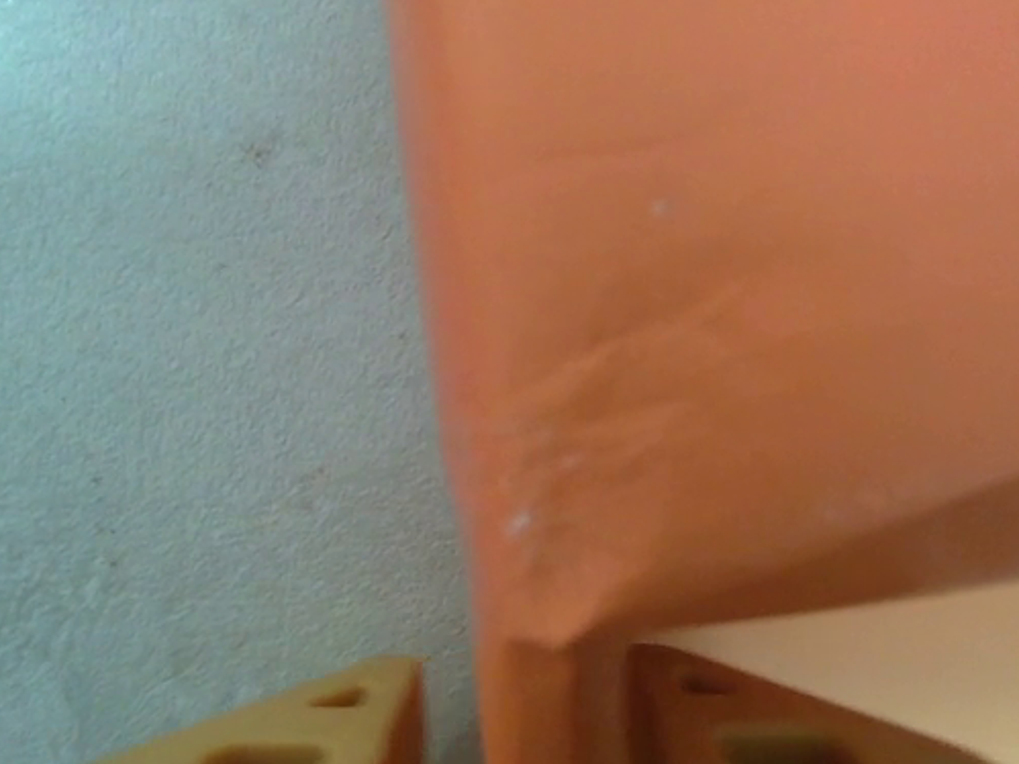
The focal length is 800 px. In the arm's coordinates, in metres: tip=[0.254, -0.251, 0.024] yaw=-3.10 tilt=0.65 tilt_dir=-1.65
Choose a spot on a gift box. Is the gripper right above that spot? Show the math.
Gift box: at (981, 666)
Spot straight below the gripper: (514, 677)
Gap right in the image ≈ 0.062 m
Gap up in the image ≈ 0.000 m
Image right, in the arm's axes = (cos(yaw), sin(yaw)) = (cos(-3.10), sin(-3.10)) = (-0.999, -0.042)
Image up, in the arm's axes = (-sin(yaw), cos(yaw)) = (0.042, -0.999)
Move = gap right · image right + gap up · image up = 0.062 · (-0.999, -0.042) + 0.000 · (0.042, -0.999) = (-0.062, -0.003) m
New position = tip + move = (0.254, -0.251) + (-0.062, -0.003) = (0.192, -0.254) m
Distance to move = √((-0.062)² + (-0.003)²) = 0.062 m
Lined up (within 0.02 m)? 0.062 ≥ 0.02, so no
